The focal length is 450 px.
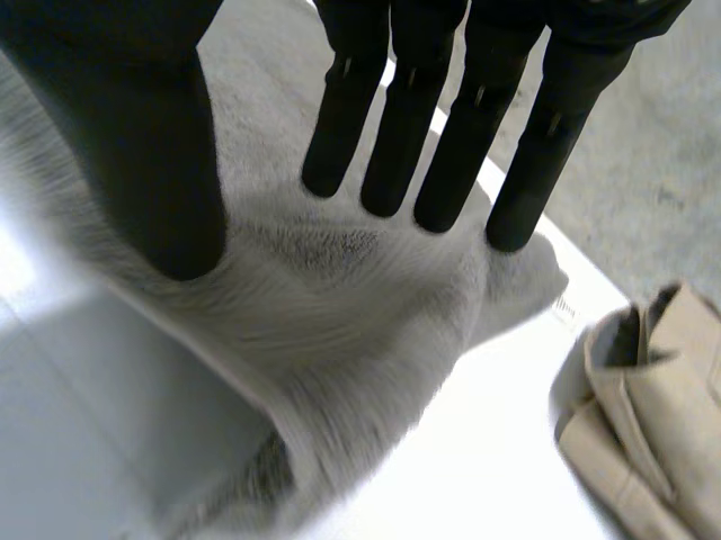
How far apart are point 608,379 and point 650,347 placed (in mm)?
51

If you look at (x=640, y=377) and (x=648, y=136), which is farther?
(x=648, y=136)

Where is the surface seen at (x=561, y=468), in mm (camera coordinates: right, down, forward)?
(94, 93, 202)

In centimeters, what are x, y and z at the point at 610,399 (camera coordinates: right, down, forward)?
(11.4, 6.0, 19.8)

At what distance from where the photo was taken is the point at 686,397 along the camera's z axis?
180 mm

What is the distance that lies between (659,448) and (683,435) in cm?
1.1

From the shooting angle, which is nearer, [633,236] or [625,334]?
[625,334]

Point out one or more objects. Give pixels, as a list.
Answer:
- rumpled towel (339, 305)

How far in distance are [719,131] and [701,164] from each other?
34 mm

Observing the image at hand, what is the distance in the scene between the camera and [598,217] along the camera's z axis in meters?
0.507

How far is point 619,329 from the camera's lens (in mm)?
305

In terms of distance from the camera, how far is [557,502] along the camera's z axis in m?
0.189

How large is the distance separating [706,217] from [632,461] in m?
0.384

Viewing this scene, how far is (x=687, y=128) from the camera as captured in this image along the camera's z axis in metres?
0.448

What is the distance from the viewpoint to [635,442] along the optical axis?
0.189m

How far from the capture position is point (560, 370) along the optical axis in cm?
25.8

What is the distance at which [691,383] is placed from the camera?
0.182 m

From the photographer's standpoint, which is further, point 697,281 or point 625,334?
point 697,281
